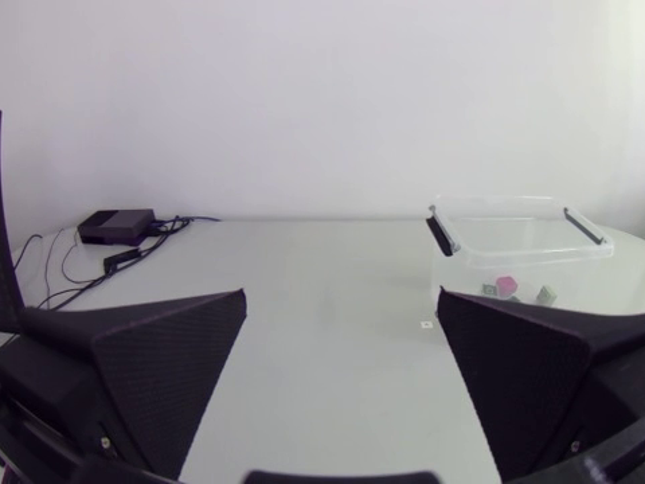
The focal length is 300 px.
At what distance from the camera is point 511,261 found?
0.304m

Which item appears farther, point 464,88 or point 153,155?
point 153,155

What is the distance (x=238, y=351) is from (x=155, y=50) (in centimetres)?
73.9

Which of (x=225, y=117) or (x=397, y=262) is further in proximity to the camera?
(x=225, y=117)

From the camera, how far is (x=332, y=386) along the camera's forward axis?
372 millimetres

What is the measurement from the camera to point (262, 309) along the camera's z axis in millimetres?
509

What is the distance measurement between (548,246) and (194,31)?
3.030 ft

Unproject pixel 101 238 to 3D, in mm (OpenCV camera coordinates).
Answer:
(-624, 4, 696)

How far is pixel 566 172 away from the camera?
2.253ft

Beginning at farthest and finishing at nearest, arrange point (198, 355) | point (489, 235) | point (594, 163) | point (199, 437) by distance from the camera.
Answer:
point (594, 163), point (489, 235), point (199, 437), point (198, 355)

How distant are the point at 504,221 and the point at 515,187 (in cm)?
35.7

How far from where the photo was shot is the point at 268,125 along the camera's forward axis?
2.258 ft

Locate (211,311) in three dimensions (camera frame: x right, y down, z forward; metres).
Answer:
(-0.033, 0.021, 0.085)

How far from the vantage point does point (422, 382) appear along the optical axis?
36.4 centimetres

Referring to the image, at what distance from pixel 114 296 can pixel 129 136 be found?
0.464 m

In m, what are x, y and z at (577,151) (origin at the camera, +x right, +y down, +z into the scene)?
(0.765, -0.259, 0.649)

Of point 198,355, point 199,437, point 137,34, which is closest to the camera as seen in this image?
point 198,355

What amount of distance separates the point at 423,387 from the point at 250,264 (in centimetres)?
42.1

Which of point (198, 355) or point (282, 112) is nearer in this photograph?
point (198, 355)

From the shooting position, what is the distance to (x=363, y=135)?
2.263ft

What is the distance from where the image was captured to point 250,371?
1.296 ft

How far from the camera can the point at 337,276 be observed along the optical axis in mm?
586

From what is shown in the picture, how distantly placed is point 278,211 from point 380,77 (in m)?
0.429
